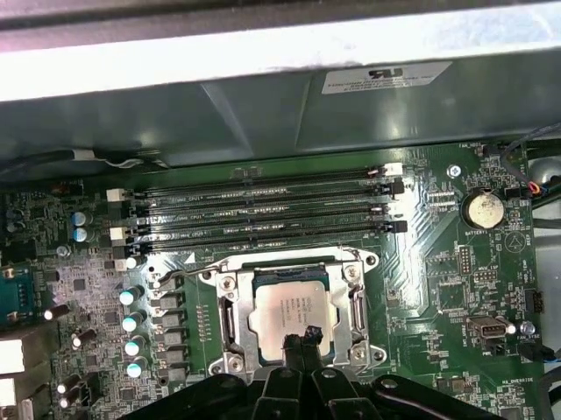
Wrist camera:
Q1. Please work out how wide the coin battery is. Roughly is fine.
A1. 1 inch.

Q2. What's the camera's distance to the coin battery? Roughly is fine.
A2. 8 inches.

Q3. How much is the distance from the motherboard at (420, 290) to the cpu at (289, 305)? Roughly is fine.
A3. 3 inches.

